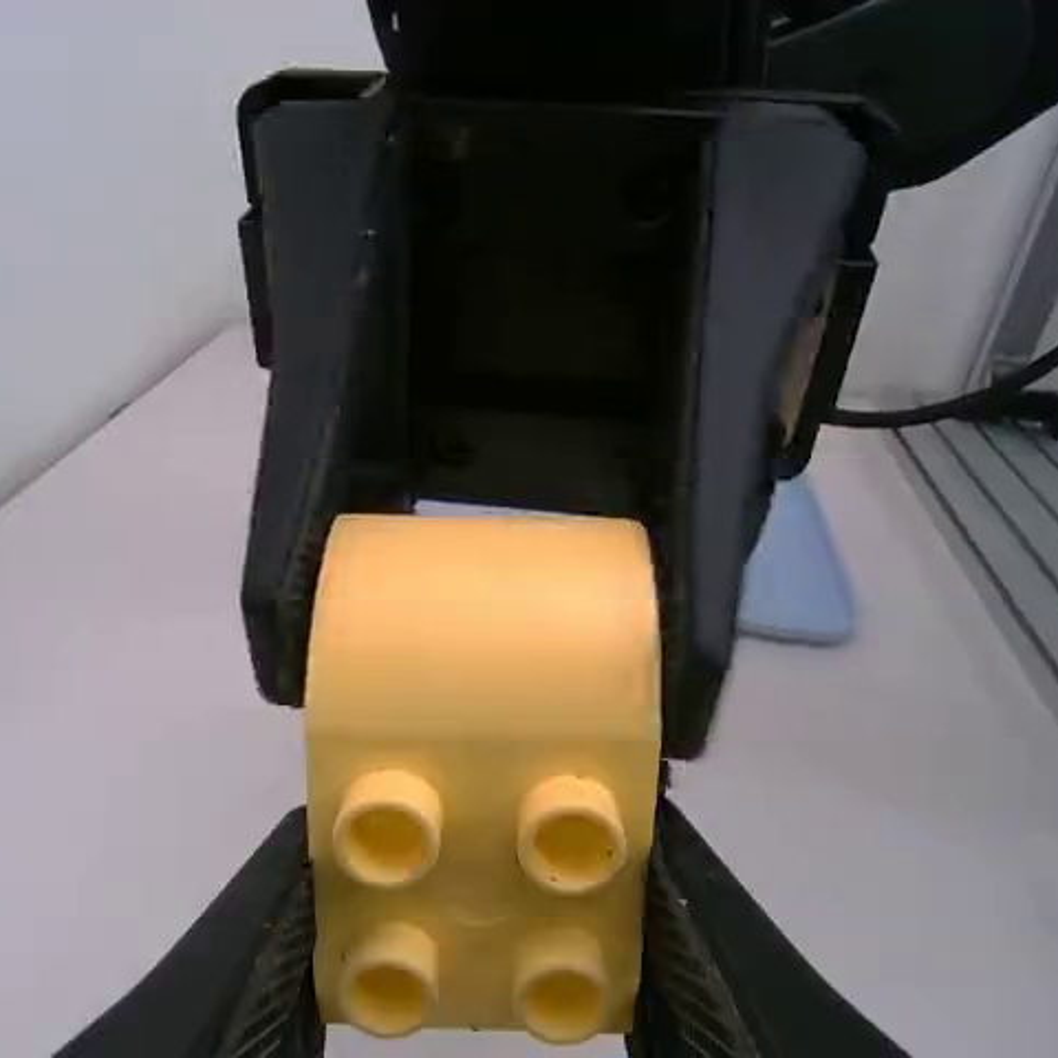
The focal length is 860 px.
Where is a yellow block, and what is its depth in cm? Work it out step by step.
Location: (483, 728)
Opposite edges: (307, 780), (657, 780)
Size in the image = 657 − 307 = 350 px
Real size ≈ 3.1 cm
Distance = focal length × real size / size in the image = 860 × 3.1 / 350 = 7.6 cm
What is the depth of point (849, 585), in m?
0.572
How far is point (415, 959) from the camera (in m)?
0.079
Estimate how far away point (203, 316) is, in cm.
89.1
